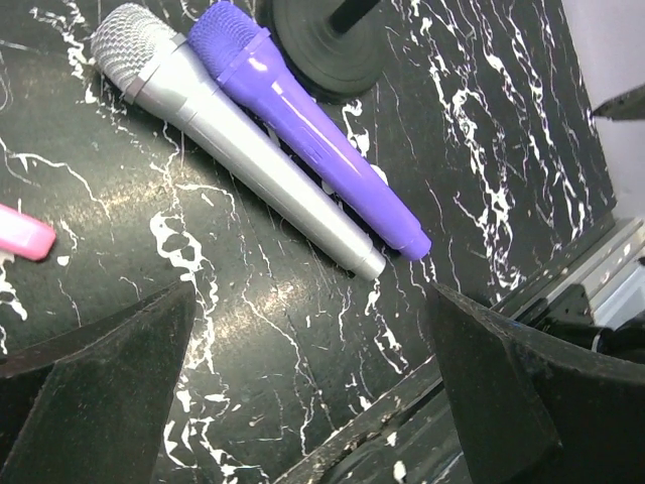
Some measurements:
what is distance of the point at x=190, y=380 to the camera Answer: around 252 millimeters
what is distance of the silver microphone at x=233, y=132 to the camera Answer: around 239 millimeters
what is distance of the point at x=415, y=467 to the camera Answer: around 343 millimeters
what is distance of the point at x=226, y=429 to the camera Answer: around 262 millimeters
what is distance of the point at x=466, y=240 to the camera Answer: around 388 millimeters
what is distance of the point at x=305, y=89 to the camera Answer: around 303 millimeters
